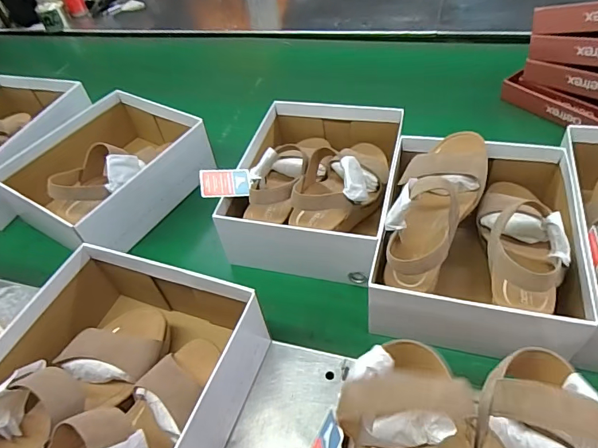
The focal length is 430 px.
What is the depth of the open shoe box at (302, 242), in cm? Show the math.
Edges: (318, 104), (289, 275)
Physical size ~ 25.1 cm
Apparent size = sqrt((318 - 289)**2 + (275 - 104)**2) = 173 px
Distance from the camera = focal length * physical size / apparent size = 430 * 25.1 / 173 = 62.4 cm
